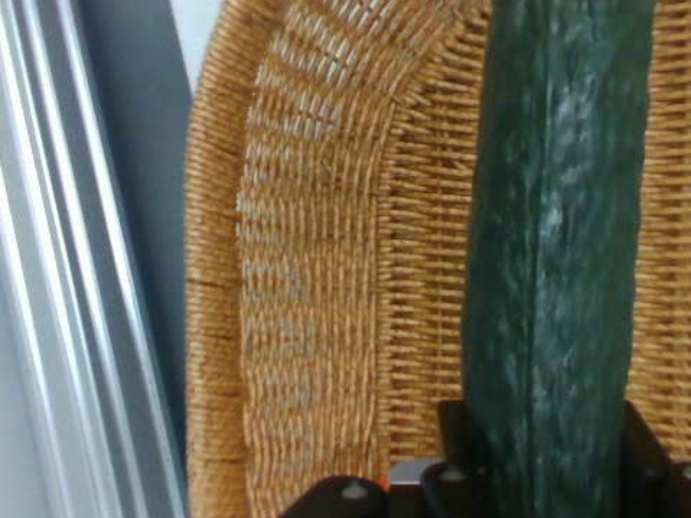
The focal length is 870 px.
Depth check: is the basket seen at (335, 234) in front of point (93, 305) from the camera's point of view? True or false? true
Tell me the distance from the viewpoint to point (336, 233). 13.1 inches
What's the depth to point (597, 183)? 5.8 inches
